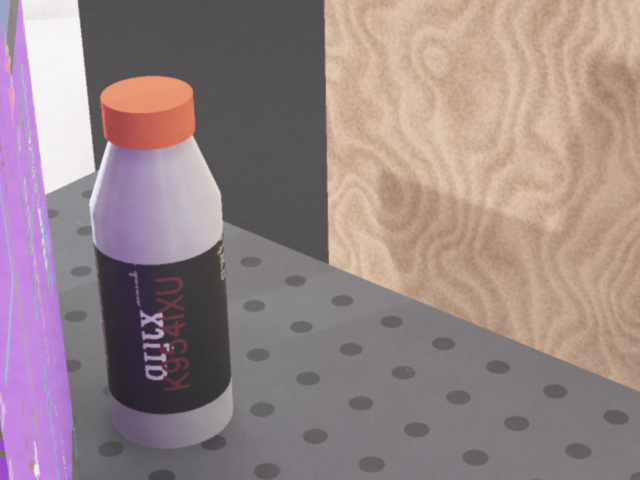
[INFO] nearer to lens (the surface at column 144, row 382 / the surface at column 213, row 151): The surface at column 144, row 382
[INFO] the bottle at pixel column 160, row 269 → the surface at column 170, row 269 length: 3 millimeters
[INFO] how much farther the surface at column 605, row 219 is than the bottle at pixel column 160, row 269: 277 millimeters
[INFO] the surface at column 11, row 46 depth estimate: 374 millimeters
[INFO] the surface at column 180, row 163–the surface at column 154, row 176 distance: 10 millimeters
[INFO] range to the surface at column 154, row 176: 475 millimeters
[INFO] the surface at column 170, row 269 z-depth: 486 millimeters
